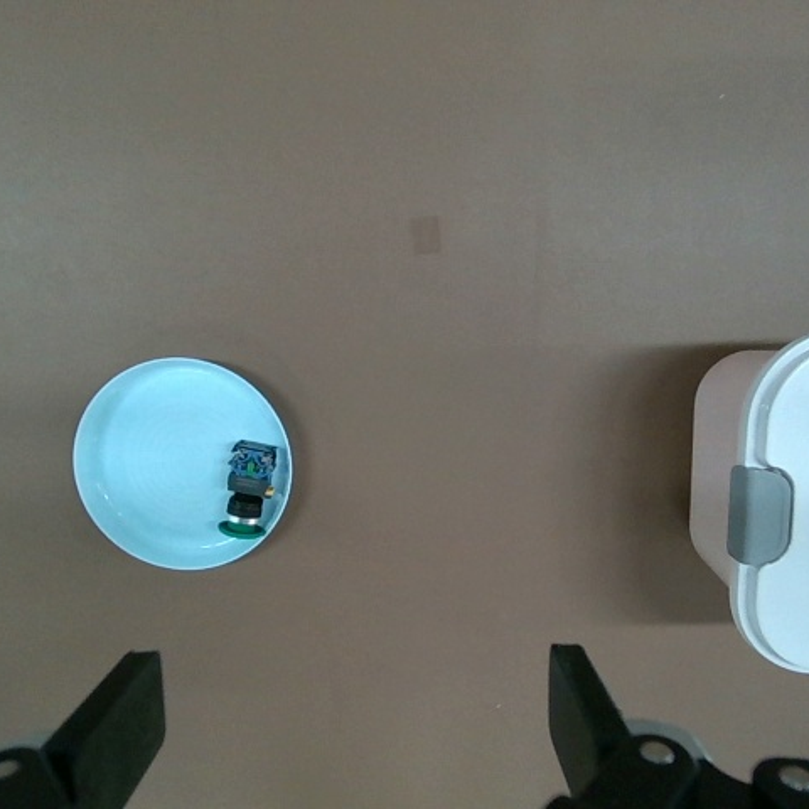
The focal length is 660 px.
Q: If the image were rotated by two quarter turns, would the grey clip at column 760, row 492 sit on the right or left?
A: left
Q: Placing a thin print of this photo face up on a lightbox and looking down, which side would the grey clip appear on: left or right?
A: right
